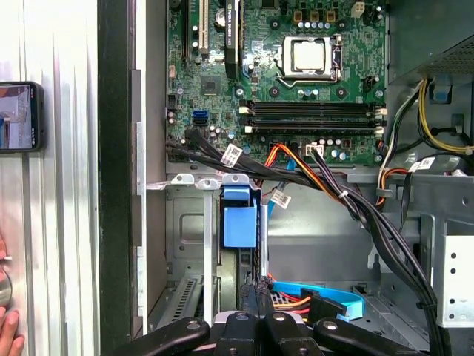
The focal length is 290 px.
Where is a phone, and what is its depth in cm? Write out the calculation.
Location: (19, 116)
Edge pixels: (22, 81), (22, 151)
Apparent span = 151 − 81 = 70 px
Physical span ≈ 7.9 cm
Distance from the camera = focal length × physical span ÷ apparent span = 290 × 7.9 ÷ 70 = 32.7 cm
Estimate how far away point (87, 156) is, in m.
0.346
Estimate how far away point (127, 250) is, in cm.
17.5
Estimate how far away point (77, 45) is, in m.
0.342
